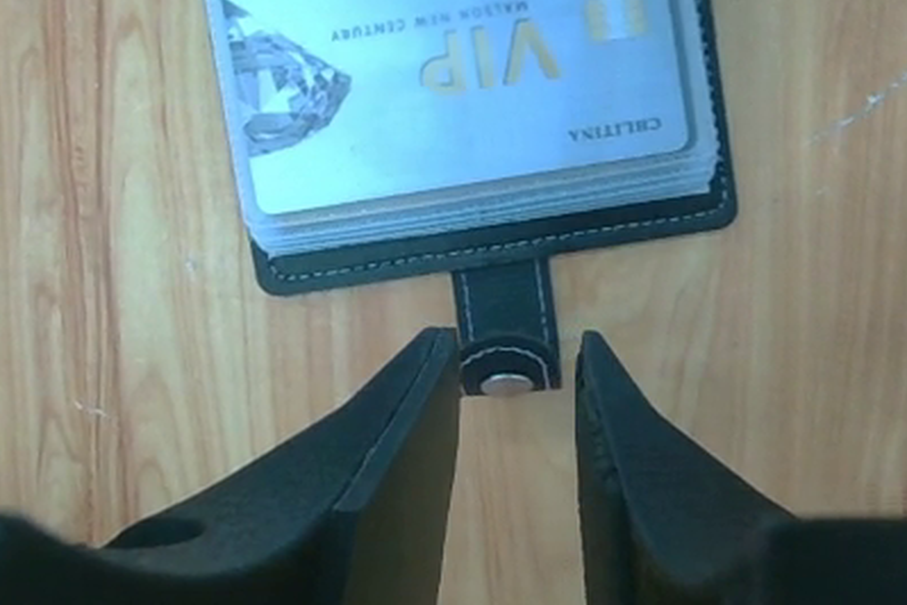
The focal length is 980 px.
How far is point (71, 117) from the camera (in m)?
0.207
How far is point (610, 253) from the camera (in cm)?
21.4
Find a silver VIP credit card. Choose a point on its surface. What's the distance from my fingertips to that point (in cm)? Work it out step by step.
Where the fingertips would meet: at (509, 355), depth ≈ 14.9 cm
Silver VIP credit card: at (453, 32), depth ≈ 19.0 cm
Ahead = object depth - fingertip depth = 19.0 - 14.9 = 4.1 cm
Right of the fingertips ≈ -1.2 cm
Down from the fingertips ≈ -5.7 cm
Distance = √(ahead² + right² + down²) = √(4.1² + (-1.2)² + (-5.7)²) = 7.1 cm
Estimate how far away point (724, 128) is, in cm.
20.8
